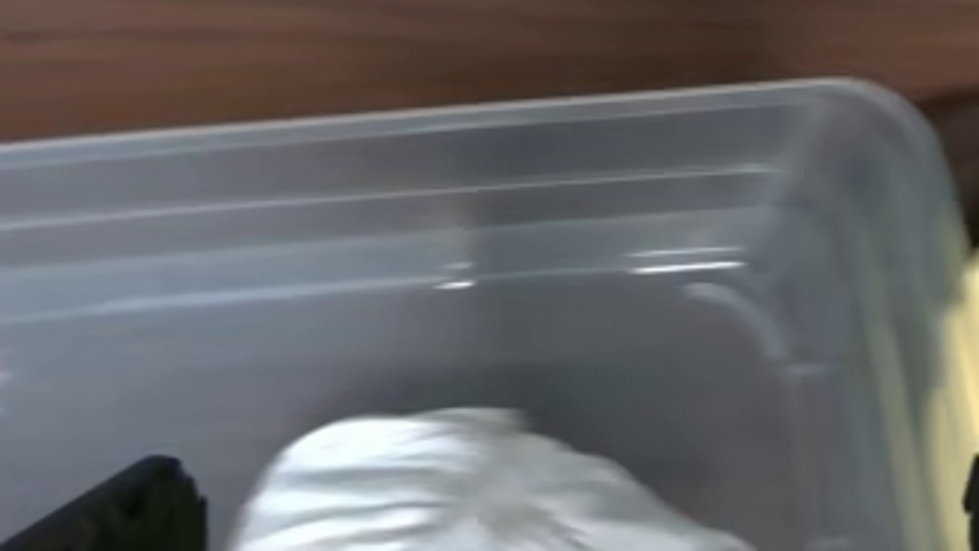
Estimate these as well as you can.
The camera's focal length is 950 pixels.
Query: How far laterally do the gripper fingers have to travel to be aligned with the crumpled tissue at (470, 546)?
Result: 25 mm to the left
Query: What's the vertical misalignment between the gripper heading and the crumpled tissue at (470, 546), seen in the wrist cam?
Result: 108 mm down
Query: From the tips of the fingers, how far forward along the approach axis is the crumpled tissue at (470, 546)?
Result: 92 mm
